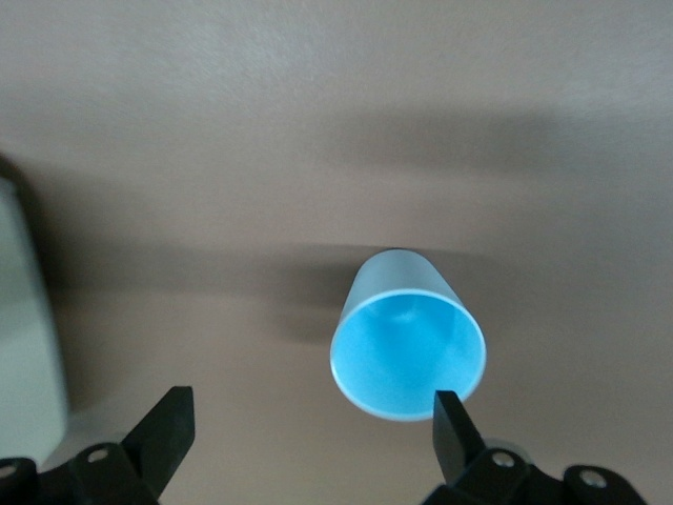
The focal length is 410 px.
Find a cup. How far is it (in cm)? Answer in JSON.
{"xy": [407, 342], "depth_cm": 26.3}
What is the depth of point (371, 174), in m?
0.254
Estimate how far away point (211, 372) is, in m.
0.319
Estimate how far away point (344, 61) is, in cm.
23.2
